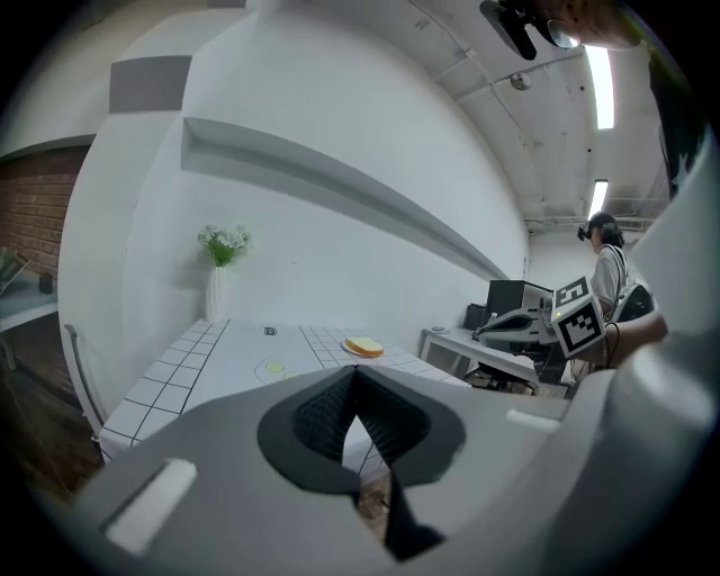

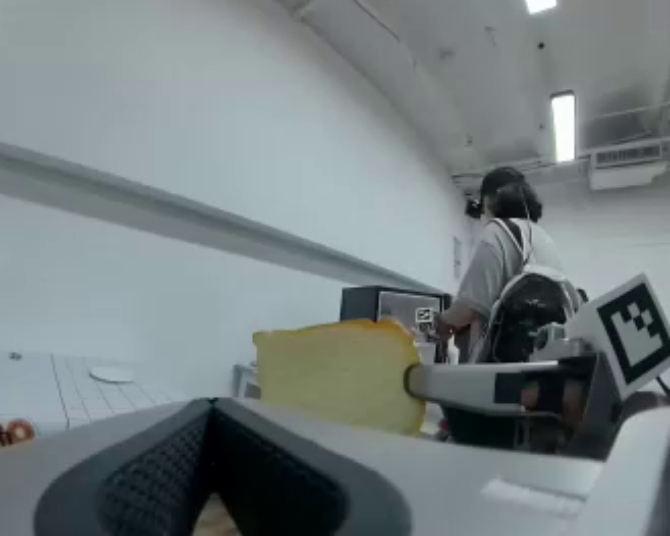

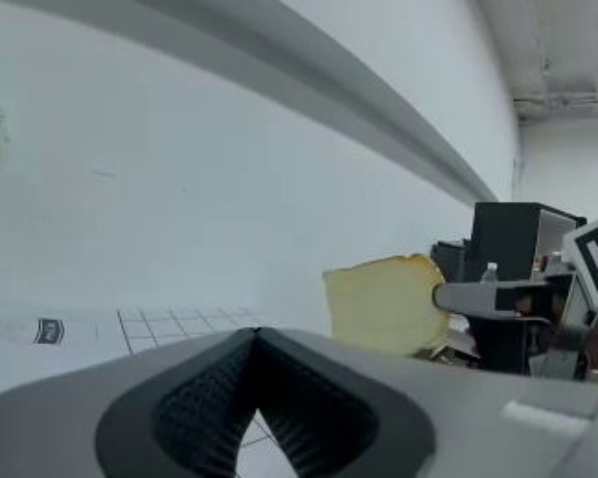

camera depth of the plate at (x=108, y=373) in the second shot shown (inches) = 30.7
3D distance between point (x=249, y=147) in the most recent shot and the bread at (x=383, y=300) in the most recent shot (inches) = 20.1
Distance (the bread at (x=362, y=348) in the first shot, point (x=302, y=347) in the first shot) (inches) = 8.3
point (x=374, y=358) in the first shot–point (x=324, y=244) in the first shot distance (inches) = 21.0
